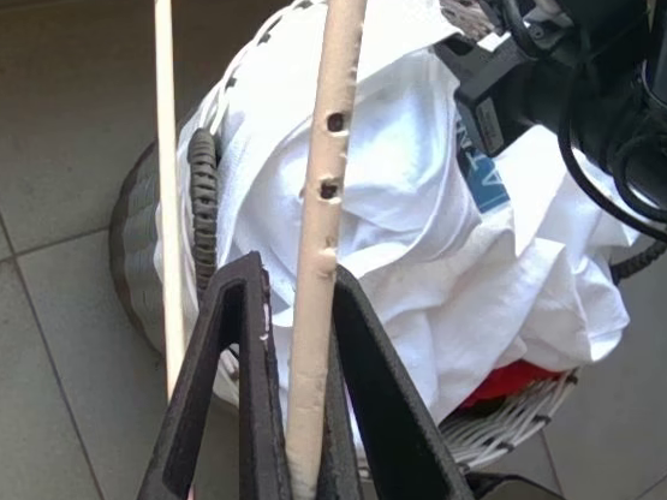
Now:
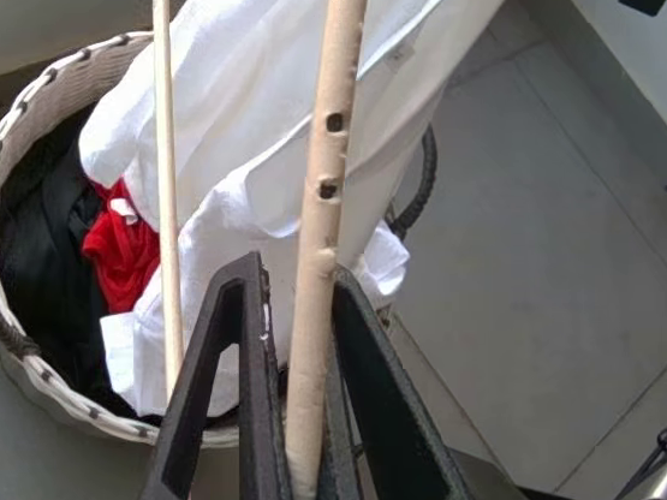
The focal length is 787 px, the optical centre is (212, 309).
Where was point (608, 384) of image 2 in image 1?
out of view
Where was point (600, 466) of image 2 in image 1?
out of view
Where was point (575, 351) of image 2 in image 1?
[657, 387]
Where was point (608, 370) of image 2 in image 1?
out of view
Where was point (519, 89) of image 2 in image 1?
out of view
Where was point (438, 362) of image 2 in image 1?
hidden
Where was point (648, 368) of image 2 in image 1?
out of view
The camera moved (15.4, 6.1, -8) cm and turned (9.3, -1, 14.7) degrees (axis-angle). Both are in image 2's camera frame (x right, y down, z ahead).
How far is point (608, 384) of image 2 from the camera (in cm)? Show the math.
Same point in image 1: out of view, so can't triangulate
Depth by eye ≈ 122.1 cm
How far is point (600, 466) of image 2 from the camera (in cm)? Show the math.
Same point in image 1: out of view, so can't triangulate
Depth by eye ≈ 115.2 cm
